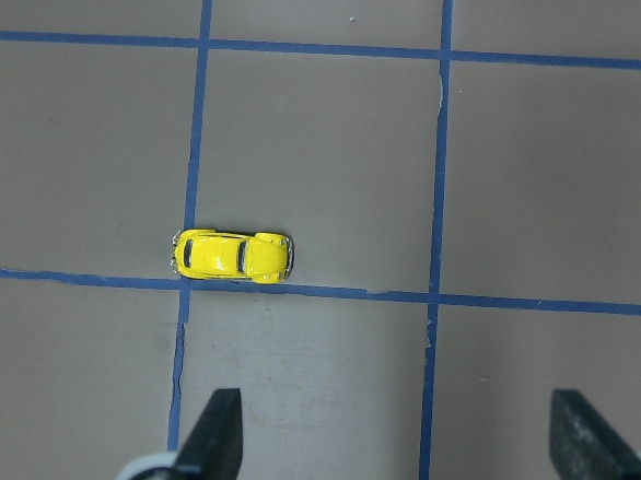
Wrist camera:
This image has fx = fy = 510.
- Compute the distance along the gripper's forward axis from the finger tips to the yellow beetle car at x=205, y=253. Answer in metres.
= 0.299
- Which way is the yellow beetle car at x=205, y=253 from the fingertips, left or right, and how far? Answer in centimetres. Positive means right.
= -14.9
